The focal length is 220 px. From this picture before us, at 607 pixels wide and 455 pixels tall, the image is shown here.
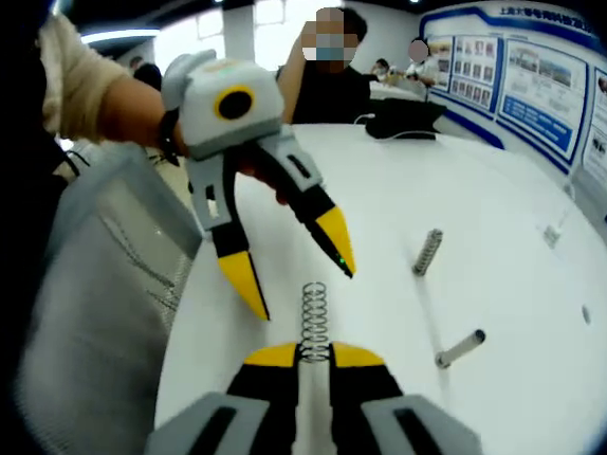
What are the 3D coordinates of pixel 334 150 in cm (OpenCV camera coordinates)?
(6.6, -16.7, 45.9)

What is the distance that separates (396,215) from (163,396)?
1.120ft

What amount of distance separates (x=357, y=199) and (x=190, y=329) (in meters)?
0.271

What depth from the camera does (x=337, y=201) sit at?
31.3 cm

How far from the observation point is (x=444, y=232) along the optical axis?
0.843 feet

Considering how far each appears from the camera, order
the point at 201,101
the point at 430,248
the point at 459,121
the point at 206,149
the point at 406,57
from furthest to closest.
the point at 406,57, the point at 459,121, the point at 430,248, the point at 206,149, the point at 201,101

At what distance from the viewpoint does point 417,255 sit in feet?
0.756

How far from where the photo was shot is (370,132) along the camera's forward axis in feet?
1.764

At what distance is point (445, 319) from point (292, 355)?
0.551 ft

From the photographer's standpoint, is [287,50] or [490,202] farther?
[287,50]

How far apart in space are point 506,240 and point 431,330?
22.3 cm

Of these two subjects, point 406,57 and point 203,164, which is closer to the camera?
point 203,164

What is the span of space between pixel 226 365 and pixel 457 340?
0.207 metres

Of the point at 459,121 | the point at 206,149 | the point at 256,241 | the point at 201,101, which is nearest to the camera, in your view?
the point at 201,101

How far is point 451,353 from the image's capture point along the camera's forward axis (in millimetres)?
124

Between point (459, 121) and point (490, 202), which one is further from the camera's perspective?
point (459, 121)

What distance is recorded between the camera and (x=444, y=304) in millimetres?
180

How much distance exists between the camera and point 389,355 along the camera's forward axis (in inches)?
5.99

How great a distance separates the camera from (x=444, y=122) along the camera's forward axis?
2.783 metres

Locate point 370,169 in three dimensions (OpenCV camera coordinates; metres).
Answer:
(0.123, -0.108, 0.390)

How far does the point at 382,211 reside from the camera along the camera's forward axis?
0.966 feet

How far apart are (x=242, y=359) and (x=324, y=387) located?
0.230ft

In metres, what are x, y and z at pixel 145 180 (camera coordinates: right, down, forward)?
(-0.184, -0.057, 0.207)
